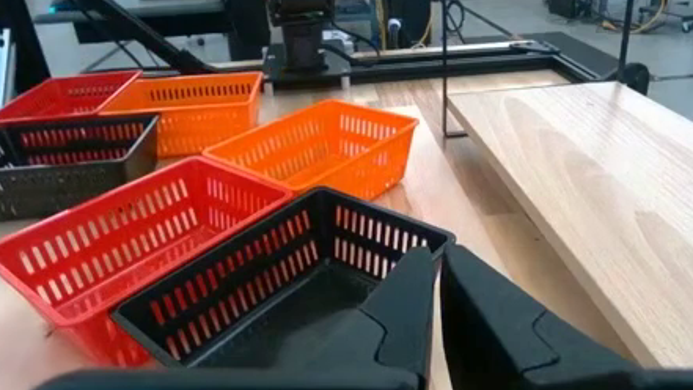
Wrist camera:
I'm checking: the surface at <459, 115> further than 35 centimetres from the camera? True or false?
True
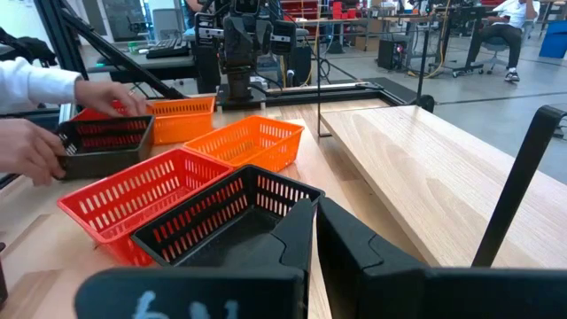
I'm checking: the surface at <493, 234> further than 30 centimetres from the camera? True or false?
False
